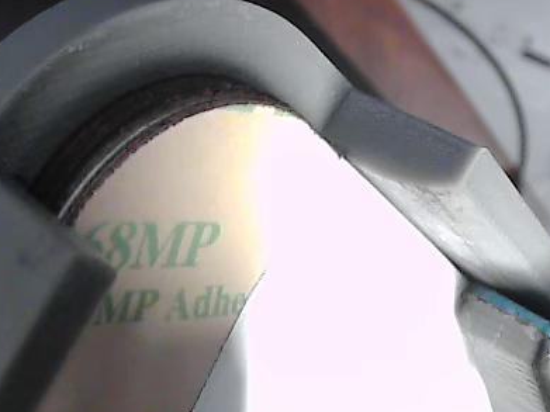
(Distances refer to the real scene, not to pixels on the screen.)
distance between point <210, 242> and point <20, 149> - 0.03 metres
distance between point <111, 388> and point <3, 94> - 0.04 metres
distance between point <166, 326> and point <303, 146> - 0.03 metres
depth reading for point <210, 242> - 0.11 metres
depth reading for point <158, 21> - 0.10 metres
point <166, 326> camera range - 0.11 metres
